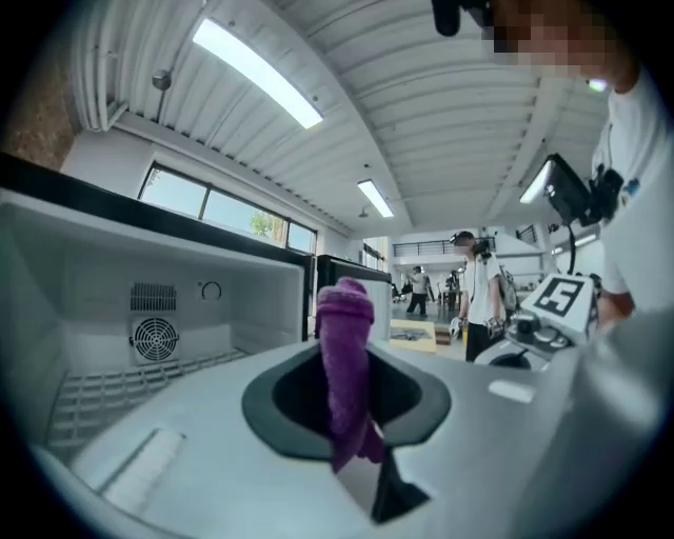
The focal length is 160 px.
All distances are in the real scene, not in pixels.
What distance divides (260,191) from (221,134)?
3.328ft

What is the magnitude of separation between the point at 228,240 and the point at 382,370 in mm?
165

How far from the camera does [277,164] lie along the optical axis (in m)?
1.909

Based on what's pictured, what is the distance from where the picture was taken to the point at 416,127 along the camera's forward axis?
1.209m

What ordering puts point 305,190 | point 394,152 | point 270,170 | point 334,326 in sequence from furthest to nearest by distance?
point 305,190, point 270,170, point 394,152, point 334,326

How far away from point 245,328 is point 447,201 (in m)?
3.213

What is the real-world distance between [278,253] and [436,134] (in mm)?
2021

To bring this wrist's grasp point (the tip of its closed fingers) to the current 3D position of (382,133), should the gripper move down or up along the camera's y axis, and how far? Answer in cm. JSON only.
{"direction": "up", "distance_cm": 142.8}

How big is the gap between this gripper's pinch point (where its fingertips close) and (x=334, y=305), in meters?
0.046

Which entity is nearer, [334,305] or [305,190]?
[334,305]

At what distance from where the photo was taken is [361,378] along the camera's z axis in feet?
0.246

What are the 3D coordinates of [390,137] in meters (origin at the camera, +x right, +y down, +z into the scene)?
(0.557, -1.365, 1.391)

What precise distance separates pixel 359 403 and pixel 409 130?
2009mm

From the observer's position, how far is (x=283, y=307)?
262 millimetres

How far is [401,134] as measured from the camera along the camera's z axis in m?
1.326

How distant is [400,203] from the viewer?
2.481 meters

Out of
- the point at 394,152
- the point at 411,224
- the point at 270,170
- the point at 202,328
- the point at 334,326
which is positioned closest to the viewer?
the point at 334,326

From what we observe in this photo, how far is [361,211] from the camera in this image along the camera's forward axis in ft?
10.211

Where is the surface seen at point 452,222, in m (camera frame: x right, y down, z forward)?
(2.427, -0.893, 2.904)

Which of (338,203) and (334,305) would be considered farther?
(338,203)

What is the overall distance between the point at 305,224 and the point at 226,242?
3301 mm

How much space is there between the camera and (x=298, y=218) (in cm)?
303.2

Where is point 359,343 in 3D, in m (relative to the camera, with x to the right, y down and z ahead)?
(0.011, 0.042, 0.078)

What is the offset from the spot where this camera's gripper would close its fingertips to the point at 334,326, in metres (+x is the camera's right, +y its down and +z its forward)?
(-0.010, -0.022, -0.034)

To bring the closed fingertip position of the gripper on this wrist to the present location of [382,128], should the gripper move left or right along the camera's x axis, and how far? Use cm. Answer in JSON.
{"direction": "right", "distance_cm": 44.7}

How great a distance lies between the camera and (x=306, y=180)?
2277 millimetres

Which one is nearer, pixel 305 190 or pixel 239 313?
pixel 239 313
